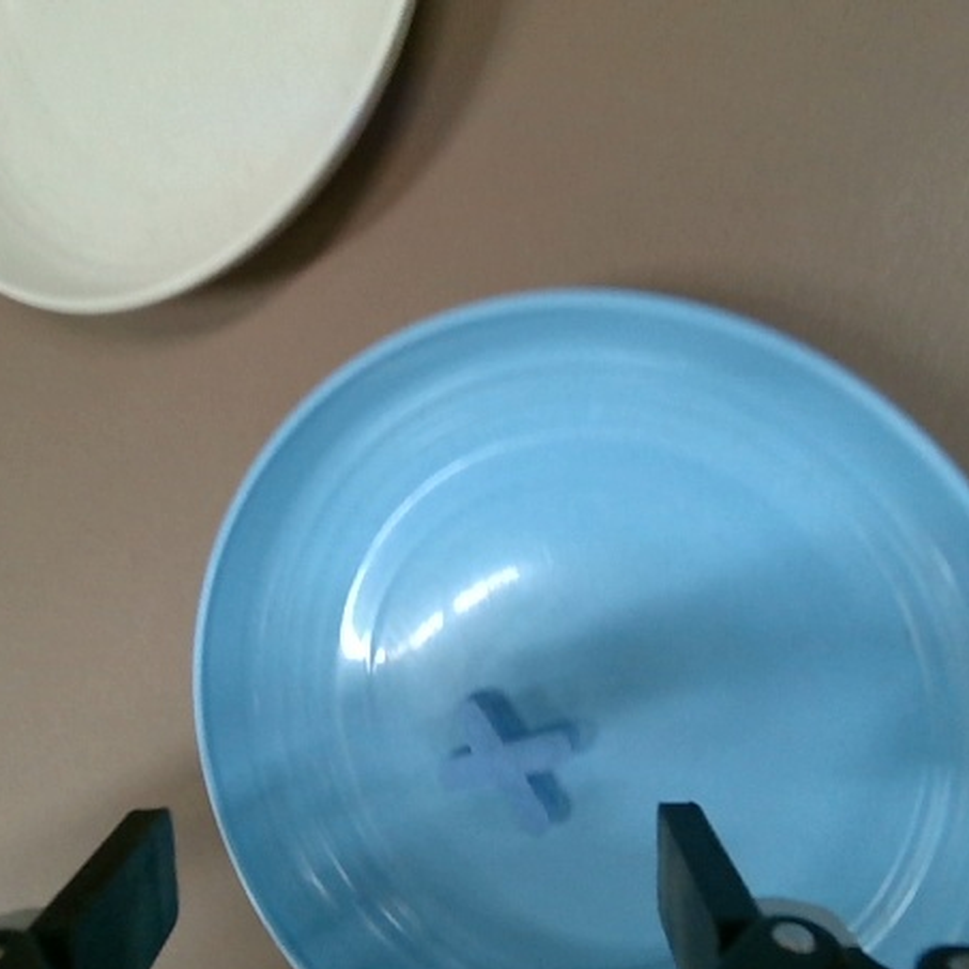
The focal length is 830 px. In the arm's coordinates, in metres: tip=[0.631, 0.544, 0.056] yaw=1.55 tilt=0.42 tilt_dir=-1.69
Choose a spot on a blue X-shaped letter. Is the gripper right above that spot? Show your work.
Blue X-shaped letter: at (512, 762)
Going straight down, the gripper lands at: (508, 737)
Offset right in the picture ≈ 0.000 m
Offset up in the picture ≈ -0.007 m
Picture right, in the arm's axes = (cos(yaw), sin(yaw)) = (cos(1.55), sin(1.55)) = (0.021, 1.000)
Picture up, in the arm's axes = (-sin(yaw), cos(yaw)) = (-1.000, 0.021)
Move = offset right × picture right + offset up × picture up = 0.000 × (0.021, 1.000) + (-0.007) × (-1.000, 0.021) = (0.007, 0.000) m
Goal = tip + move = (0.631, 0.544) + (0.007, 0.000) = (0.638, 0.544) m
Distance to move = √(0.007² + 0.000²) = 0.007 m
Lined up (within 0.02 m)? 0.007 < 0.02, so yes
